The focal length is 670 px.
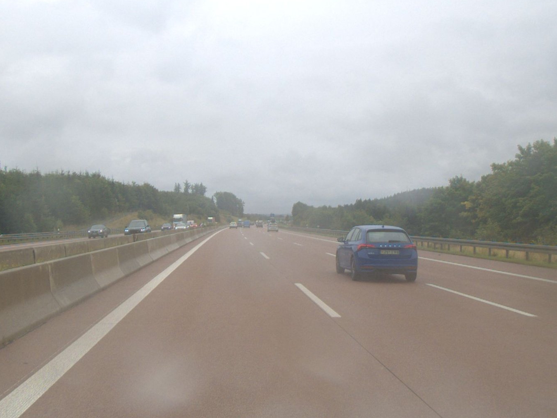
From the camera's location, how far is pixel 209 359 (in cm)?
736

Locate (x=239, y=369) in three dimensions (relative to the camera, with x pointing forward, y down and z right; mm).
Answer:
(6886, 1585, -406)

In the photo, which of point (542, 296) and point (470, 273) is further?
point (470, 273)

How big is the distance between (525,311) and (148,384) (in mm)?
8192

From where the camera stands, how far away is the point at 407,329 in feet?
31.9

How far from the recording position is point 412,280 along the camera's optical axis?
18.5 meters

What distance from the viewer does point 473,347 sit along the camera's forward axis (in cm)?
863

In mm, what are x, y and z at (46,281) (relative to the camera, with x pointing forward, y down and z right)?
(10588, 1119, -3749)

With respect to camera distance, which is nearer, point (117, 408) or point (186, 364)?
point (117, 408)

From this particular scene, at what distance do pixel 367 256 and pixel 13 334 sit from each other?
10.3 meters

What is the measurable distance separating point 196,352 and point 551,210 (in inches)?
3146

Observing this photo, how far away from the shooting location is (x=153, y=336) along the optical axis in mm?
8787

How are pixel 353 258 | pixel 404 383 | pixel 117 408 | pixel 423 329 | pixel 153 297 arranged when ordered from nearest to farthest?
pixel 117 408
pixel 404 383
pixel 423 329
pixel 153 297
pixel 353 258

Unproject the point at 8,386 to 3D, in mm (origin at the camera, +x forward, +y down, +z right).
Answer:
(5903, 1532, -2450)

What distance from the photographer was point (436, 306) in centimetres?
1251

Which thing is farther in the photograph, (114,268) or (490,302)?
(114,268)

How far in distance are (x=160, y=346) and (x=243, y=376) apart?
187cm

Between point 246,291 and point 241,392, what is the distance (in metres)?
8.81

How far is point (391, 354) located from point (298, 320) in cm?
280

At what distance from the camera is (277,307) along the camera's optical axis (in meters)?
12.1

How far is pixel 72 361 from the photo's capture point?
7.08 metres

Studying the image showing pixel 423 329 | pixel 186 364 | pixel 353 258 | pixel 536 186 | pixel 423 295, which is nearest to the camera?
pixel 186 364

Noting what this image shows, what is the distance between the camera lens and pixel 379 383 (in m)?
6.43
